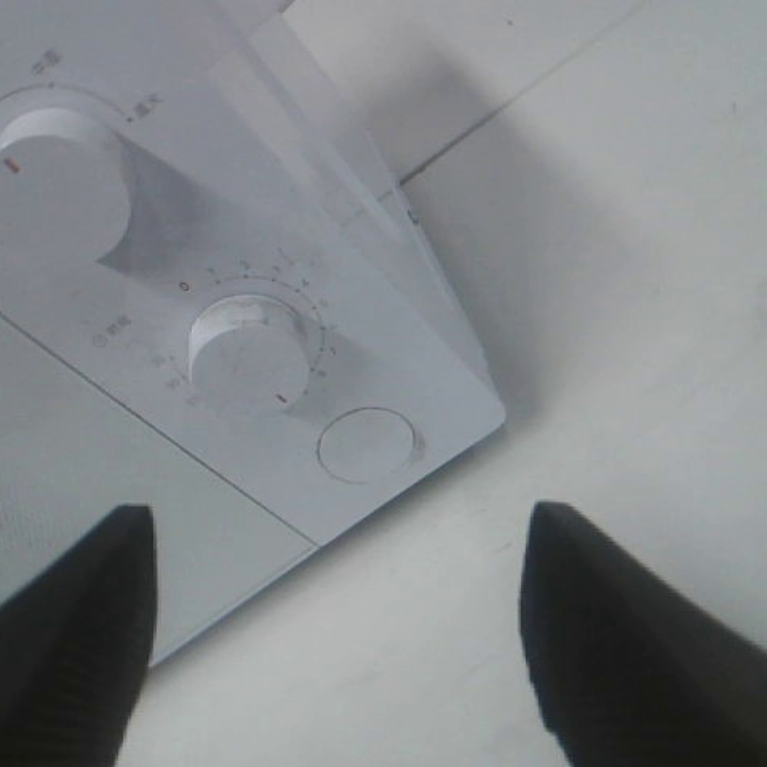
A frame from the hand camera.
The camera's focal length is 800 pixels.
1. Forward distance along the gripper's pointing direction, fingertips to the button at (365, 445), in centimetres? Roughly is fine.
15 centimetres
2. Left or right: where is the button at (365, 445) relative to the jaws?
right
